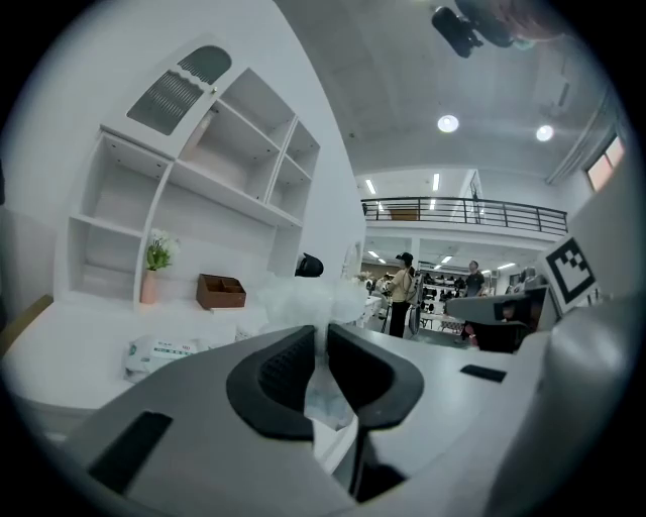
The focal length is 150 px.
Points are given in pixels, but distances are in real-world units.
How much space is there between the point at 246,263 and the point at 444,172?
563.2cm

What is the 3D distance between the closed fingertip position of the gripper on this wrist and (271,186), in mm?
710

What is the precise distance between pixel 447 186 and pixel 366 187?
269.4cm

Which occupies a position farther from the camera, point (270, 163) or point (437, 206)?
point (437, 206)

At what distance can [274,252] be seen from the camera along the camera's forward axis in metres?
0.962

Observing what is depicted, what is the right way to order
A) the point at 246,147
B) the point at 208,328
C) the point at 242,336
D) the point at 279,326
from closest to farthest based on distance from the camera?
the point at 279,326, the point at 242,336, the point at 208,328, the point at 246,147

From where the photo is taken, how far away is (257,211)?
28.36 inches

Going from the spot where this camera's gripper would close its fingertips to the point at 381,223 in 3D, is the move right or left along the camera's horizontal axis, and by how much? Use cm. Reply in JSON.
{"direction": "right", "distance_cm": 181.7}

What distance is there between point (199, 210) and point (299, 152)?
2.663 ft

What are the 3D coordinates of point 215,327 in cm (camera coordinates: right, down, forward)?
(-35.7, 23.9, 41.9)

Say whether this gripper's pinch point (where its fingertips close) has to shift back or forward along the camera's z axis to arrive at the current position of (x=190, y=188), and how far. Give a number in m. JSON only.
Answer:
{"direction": "forward", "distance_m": 0.391}

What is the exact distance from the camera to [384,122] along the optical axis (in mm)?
3250

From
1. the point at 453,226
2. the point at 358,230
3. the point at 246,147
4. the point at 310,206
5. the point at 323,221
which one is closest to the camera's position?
the point at 246,147

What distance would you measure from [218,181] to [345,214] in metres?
1.682

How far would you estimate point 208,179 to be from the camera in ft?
1.415

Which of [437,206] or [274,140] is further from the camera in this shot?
[437,206]

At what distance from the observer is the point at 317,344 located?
100mm

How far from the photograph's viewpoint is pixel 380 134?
368.8cm

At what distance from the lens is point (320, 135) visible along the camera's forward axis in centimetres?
128.7

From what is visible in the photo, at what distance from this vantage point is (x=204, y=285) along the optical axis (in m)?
0.545

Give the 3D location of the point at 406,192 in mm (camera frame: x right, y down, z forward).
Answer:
(2777, -2124, 4471)

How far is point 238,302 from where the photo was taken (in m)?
0.639

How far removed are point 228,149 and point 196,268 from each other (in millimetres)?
624

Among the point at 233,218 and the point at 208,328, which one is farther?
the point at 233,218

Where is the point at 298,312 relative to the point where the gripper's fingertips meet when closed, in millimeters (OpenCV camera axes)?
(-26, -12, -2)

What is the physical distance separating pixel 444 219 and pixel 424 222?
2.321ft

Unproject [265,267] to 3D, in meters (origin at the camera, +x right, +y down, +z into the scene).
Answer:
(-0.372, 0.072, 0.961)
